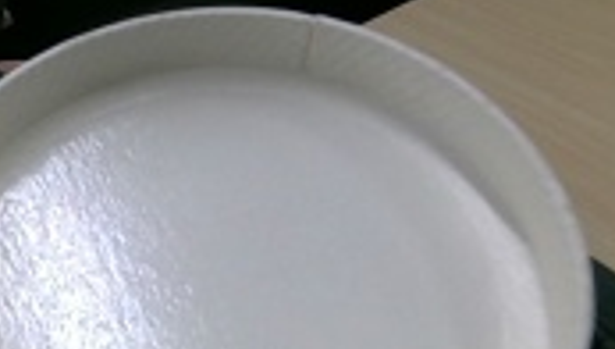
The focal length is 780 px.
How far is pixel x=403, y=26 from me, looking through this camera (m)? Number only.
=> 0.606
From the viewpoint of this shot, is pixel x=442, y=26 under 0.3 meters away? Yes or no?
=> no
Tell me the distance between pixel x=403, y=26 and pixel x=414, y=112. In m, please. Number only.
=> 0.529
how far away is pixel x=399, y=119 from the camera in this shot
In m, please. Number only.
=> 0.090
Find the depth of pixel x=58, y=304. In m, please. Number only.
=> 0.070
